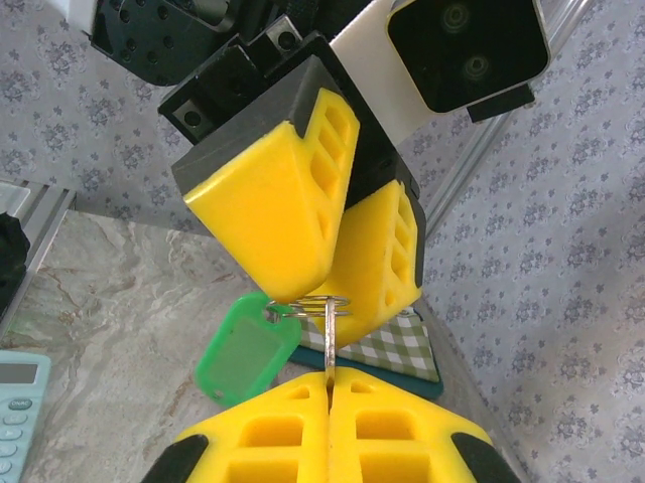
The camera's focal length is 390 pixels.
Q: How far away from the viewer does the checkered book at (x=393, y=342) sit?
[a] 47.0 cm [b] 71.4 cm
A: b
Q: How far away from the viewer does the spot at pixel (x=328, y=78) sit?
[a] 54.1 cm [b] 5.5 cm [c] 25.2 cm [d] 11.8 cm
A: d
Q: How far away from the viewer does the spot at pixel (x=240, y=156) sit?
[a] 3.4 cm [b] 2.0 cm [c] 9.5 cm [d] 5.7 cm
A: c
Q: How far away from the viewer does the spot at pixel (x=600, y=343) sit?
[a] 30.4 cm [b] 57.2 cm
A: b
